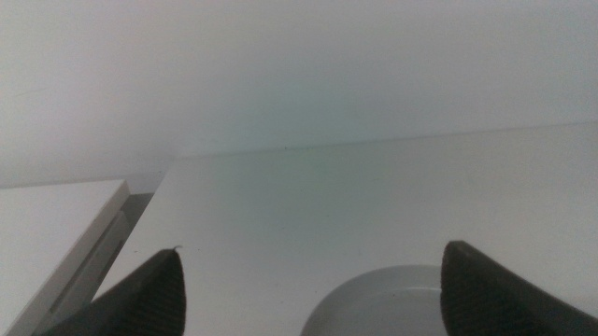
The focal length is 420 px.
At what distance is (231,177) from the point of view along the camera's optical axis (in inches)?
23.33

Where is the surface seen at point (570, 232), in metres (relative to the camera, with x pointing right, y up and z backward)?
(0.263, -0.063, -0.412)

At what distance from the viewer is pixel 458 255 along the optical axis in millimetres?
107

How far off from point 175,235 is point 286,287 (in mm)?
163

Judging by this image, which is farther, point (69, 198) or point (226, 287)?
point (69, 198)

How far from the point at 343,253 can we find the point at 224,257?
121 millimetres

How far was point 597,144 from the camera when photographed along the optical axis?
0.574m

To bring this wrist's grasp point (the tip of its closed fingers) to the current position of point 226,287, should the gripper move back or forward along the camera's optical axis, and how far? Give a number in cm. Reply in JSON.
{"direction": "forward", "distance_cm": 27.5}

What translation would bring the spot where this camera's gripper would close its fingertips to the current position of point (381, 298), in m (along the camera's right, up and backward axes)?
(0.066, -0.080, -0.241)

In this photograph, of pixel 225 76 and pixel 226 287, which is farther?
pixel 225 76

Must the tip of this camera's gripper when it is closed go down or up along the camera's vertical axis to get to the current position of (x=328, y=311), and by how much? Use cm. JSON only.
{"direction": "down", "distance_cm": 8.6}

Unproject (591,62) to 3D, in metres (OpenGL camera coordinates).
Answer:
(0.415, 0.151, -0.600)

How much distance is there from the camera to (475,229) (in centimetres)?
43.3

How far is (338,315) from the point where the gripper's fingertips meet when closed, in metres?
0.246

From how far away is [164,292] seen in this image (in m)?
0.104

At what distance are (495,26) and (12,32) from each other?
2.140ft

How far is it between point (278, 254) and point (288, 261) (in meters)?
0.016

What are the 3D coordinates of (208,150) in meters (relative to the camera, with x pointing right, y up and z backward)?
(-0.140, 0.027, -0.661)

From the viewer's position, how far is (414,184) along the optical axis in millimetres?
526

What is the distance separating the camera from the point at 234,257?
43.3 centimetres

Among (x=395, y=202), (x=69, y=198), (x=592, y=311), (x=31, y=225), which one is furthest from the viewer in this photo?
(x=69, y=198)

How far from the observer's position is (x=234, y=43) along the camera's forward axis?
58.0cm

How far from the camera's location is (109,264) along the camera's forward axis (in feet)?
1.738

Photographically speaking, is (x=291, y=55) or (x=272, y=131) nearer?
(x=291, y=55)

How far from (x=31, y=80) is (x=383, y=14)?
0.501 metres

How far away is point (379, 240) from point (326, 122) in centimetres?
25.3

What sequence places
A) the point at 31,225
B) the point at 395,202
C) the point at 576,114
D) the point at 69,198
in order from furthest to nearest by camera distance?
the point at 576,114 > the point at 69,198 > the point at 31,225 > the point at 395,202
